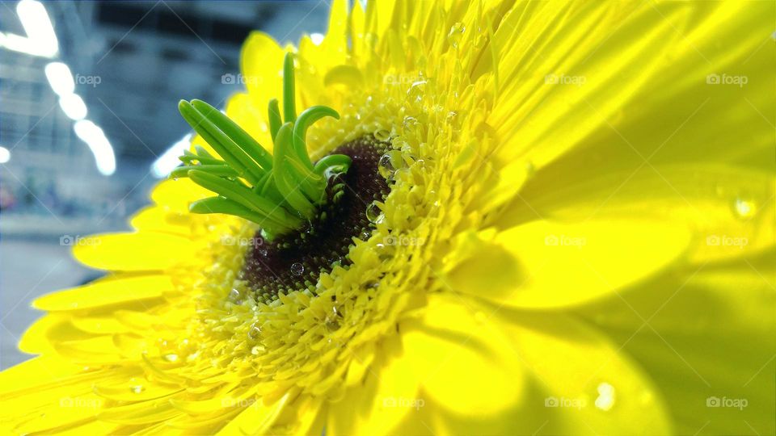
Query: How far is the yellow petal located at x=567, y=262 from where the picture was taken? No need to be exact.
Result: Close to 5 cm.
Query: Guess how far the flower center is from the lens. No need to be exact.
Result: Somewhere near 8 cm.
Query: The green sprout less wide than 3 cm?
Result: yes
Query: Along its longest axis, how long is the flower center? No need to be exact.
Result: About 2 cm, I think.
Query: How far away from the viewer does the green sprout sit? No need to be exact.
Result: About 8 cm.
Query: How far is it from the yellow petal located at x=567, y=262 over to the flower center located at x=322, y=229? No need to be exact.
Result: About 3 cm.
